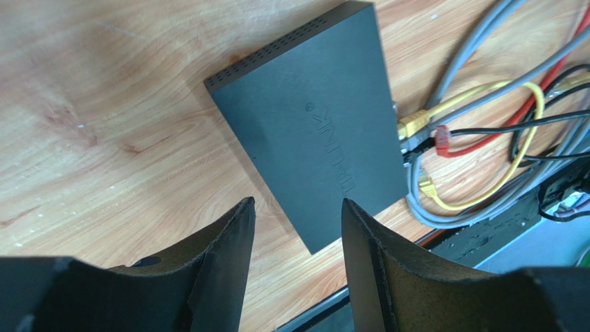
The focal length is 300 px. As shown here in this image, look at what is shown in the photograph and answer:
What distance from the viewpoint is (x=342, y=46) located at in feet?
0.545

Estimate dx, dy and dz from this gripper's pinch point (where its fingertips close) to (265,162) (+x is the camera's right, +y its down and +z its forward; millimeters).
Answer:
(-20, -22, 35)

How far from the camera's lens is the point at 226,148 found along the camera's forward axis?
0.640ft

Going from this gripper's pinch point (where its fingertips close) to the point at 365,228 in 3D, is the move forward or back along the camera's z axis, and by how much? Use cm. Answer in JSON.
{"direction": "back", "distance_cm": 4.7}

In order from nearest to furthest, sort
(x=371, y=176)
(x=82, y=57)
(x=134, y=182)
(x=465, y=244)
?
(x=82, y=57)
(x=134, y=182)
(x=371, y=176)
(x=465, y=244)

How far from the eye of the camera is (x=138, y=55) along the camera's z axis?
0.149m

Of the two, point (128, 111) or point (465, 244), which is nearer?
point (128, 111)

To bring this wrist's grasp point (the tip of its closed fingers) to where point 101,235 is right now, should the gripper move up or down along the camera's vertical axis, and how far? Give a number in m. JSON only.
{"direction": "down", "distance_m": 0.024}

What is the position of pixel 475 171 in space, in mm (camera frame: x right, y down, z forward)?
(202, 3, 342)

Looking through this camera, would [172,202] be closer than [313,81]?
No

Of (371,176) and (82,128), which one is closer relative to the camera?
(82,128)

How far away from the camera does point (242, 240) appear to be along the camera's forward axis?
0.113 metres

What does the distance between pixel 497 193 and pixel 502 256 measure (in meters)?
0.189

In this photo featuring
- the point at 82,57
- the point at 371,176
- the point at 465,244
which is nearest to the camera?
the point at 82,57

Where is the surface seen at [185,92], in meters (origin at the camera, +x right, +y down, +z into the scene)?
(-0.064, -0.043, 0.167)

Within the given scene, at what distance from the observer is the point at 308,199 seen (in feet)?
0.702

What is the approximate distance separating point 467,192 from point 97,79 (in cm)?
37.7

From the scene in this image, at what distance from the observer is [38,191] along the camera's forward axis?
160mm

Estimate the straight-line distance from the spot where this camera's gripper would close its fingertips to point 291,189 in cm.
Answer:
5.4

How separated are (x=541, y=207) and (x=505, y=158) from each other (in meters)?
0.159

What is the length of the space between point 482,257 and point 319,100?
0.441 meters

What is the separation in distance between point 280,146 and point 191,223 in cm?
8.9

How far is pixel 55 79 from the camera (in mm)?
140

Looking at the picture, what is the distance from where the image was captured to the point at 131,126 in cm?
16.4

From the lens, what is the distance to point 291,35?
169 millimetres

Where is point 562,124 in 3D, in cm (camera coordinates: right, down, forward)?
(33.2, -5.6, 37.4)

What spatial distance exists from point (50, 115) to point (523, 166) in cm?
46.5
